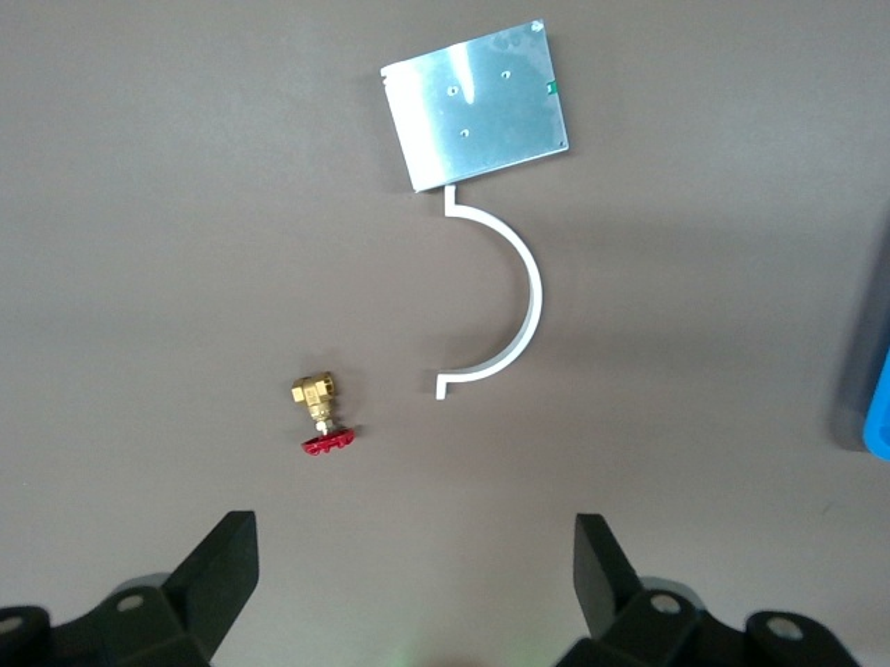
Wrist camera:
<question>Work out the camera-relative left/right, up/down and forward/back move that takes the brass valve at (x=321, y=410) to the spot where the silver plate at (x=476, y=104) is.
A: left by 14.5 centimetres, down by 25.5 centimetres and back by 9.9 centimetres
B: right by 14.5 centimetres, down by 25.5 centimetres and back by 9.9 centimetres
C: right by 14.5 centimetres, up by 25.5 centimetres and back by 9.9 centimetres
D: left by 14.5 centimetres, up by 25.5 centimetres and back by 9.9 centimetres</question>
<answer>C: right by 14.5 centimetres, up by 25.5 centimetres and back by 9.9 centimetres</answer>
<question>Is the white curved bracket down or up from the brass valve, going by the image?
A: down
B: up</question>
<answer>B: up</answer>
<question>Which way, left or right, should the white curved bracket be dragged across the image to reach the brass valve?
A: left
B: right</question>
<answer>A: left</answer>
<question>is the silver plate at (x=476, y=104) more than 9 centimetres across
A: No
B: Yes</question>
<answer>B: Yes</answer>
